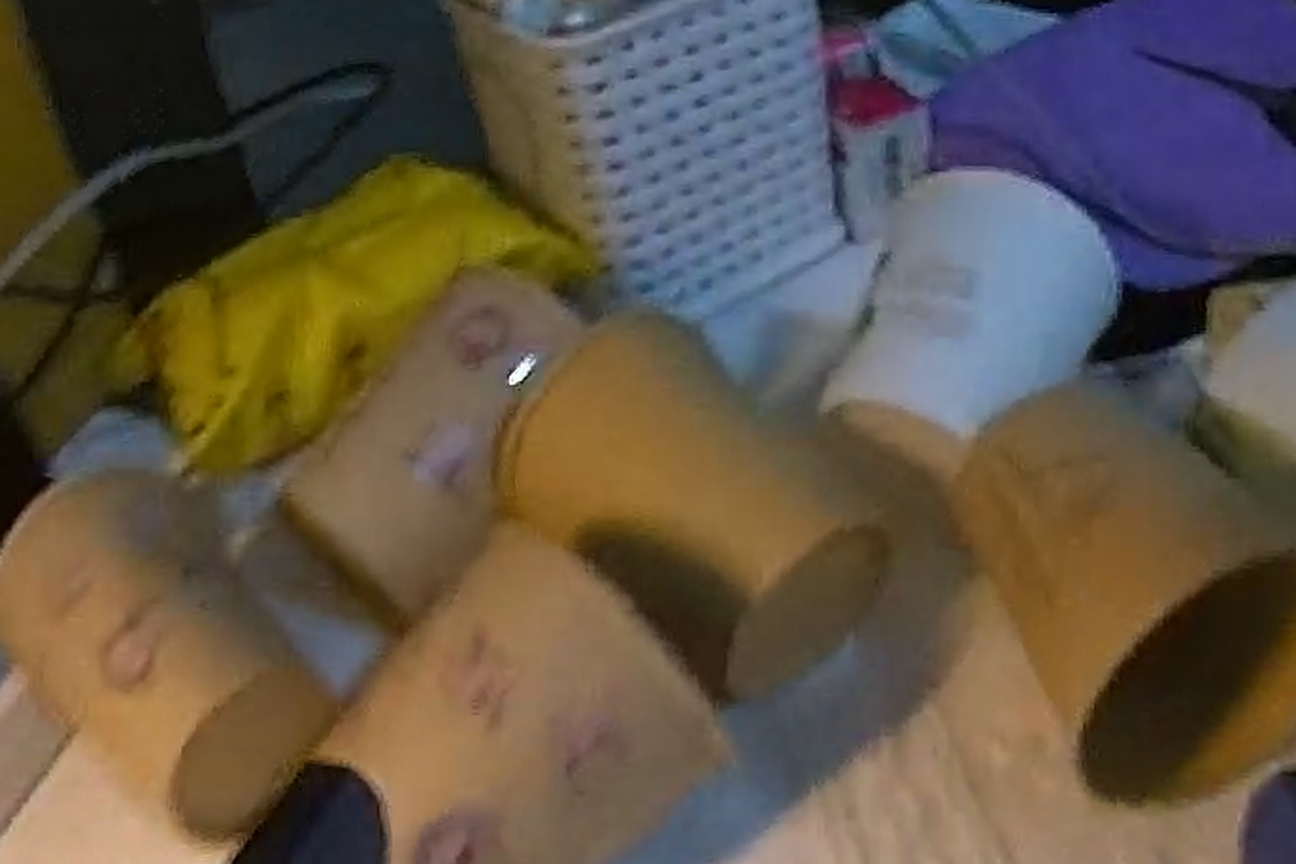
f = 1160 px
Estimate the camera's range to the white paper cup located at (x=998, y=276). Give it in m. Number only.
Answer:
0.295
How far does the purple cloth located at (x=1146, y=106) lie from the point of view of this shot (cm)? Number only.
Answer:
41.0
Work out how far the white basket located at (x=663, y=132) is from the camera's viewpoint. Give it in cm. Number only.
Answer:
34.6
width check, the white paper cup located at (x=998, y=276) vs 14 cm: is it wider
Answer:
no
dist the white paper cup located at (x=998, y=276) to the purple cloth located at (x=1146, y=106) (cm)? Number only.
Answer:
16.5
